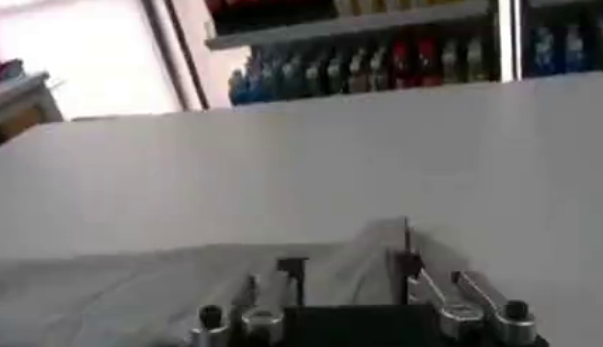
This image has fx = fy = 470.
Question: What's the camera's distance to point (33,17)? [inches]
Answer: Looks like 103.5 in.

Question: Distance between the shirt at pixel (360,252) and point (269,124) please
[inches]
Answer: That's roughly 12.9 in.

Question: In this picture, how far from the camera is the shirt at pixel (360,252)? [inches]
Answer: About 14.2 in from the camera.

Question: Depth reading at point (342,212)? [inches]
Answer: Point (342,212) sits about 16.9 in away.

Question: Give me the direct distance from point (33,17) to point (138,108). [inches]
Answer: Just about 28.7 in.

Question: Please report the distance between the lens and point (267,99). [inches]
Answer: Approximately 62.5 in.

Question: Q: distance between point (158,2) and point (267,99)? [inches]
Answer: Close to 42.1 in.

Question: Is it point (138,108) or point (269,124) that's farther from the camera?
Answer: Point (138,108) is further.

